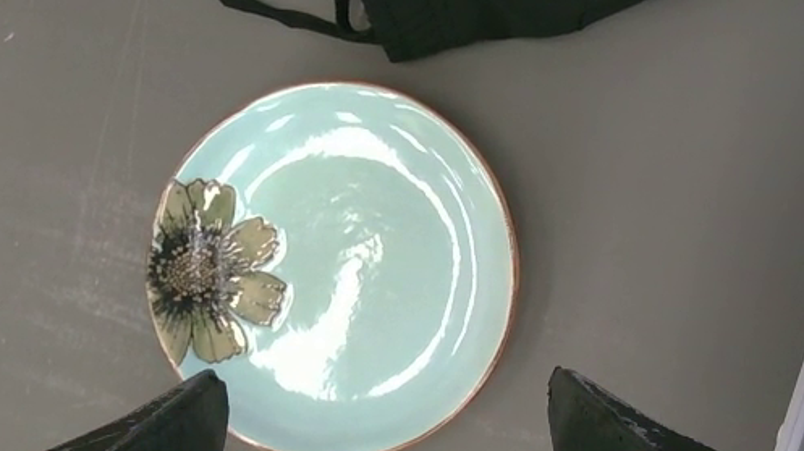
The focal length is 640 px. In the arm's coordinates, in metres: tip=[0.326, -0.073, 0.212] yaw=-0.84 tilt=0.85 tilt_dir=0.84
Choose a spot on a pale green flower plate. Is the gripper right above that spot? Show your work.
Pale green flower plate: pixel (332, 262)
Spot straight below the gripper: (436, 329)
Offset right in the picture ≈ -0.056 m
Offset up in the picture ≈ 0.035 m
Picture right, in the arm's axes = (cos(yaw), sin(yaw)) = (cos(-0.84), sin(-0.84)) = (0.667, -0.745)
Picture up, in the arm's axes = (-sin(yaw), cos(yaw)) = (0.745, 0.667)
Move = offset right × picture right + offset up × picture up = -0.056 × (0.667, -0.745) + 0.035 × (0.745, 0.667) = (-0.011, 0.065) m
Target = tip + move = (0.326, -0.073) + (-0.011, 0.065) = (0.315, -0.008) m
Distance to move = √((-0.011)² + 0.065²) = 0.066 m
Lined up (within 0.02 m)? 0.066 ≥ 0.02, so no
